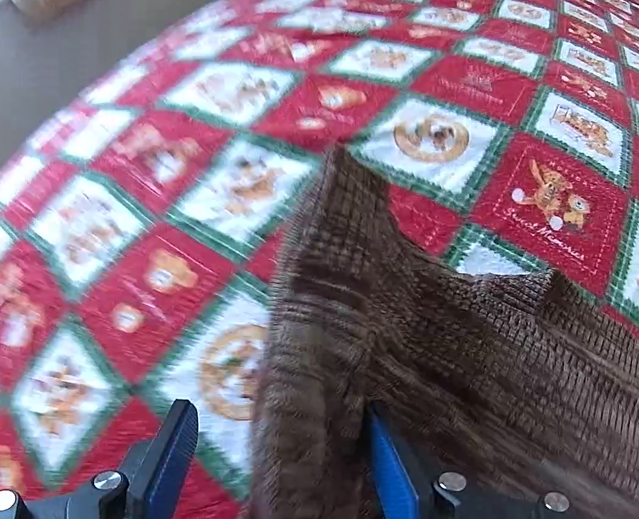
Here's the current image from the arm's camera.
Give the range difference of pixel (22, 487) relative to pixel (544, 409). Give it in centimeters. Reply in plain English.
Close to 2.2 centimetres.
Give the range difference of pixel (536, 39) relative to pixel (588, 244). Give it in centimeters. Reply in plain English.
Close to 15.0 centimetres.
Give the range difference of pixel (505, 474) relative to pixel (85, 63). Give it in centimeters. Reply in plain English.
Close to -88.9 centimetres.
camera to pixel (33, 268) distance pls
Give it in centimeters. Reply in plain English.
26.0 centimetres.
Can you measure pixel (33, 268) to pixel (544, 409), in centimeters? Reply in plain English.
Approximately 37.5 centimetres.
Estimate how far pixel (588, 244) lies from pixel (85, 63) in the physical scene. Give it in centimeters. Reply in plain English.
Close to 145.1 centimetres.
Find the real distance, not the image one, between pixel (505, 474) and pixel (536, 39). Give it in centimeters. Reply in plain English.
Just about 44.6 centimetres.
